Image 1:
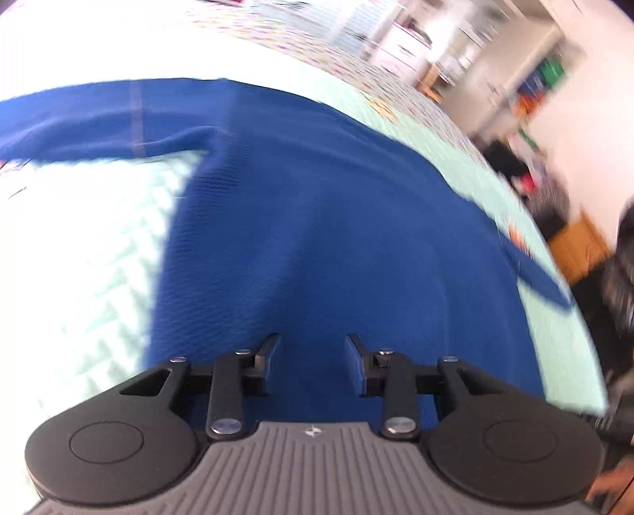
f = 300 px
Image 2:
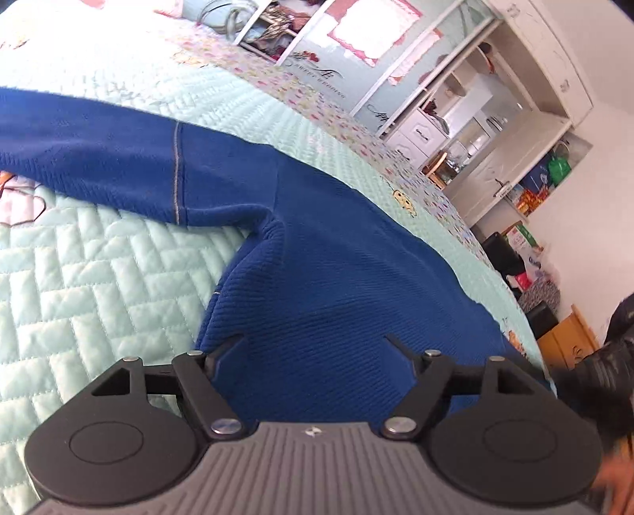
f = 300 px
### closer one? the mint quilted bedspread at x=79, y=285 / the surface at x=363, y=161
the mint quilted bedspread at x=79, y=285

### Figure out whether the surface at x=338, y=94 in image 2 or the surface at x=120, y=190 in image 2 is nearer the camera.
the surface at x=120, y=190 in image 2

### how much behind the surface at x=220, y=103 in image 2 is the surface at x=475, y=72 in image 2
around 164.3 cm

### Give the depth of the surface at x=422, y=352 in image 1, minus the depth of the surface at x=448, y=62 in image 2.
-147.5 cm

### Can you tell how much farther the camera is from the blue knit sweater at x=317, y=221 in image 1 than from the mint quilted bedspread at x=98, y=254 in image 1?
around 8.1 cm

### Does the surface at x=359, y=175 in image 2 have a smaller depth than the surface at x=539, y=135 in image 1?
yes

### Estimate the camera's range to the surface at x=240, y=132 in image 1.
around 24.8 cm

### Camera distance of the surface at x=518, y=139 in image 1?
around 164.6 cm

